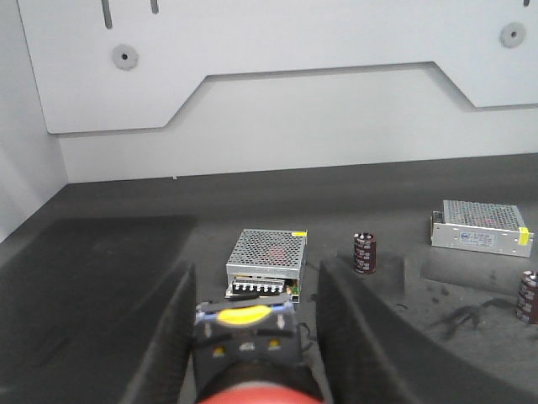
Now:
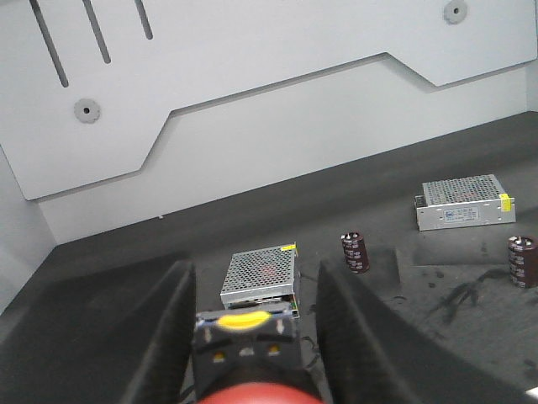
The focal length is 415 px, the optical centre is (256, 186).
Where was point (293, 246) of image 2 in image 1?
[305, 233]
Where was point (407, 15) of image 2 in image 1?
[463, 28]
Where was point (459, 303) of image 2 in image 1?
[460, 323]
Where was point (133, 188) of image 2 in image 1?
[153, 143]
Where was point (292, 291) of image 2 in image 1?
[297, 276]
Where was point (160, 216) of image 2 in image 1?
[175, 177]
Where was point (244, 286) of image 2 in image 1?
[250, 262]
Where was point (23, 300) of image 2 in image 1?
[29, 229]
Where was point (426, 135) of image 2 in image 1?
[453, 154]
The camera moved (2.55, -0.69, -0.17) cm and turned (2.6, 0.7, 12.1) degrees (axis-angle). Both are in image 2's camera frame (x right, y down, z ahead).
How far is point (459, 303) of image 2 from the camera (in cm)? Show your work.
Same point in image 1: (460, 323)
Lens distortion: small
Corrected for the turn = (460, 323) rotated by (-2.6, -0.7, -12.1) degrees = (483, 297)
Disparity in x = 483 − 459 = 24 px
Pixels from centre = 483 − 256 = 227 px
Depth = (focal length × move right − pixels from centre × move ahead) / disparity = (415 × 2.55 − 227 × (-0.17)) / 24 = (1058.25 − (-38.59)) / 24 = 1096.84 / 24 = 45.7 cm
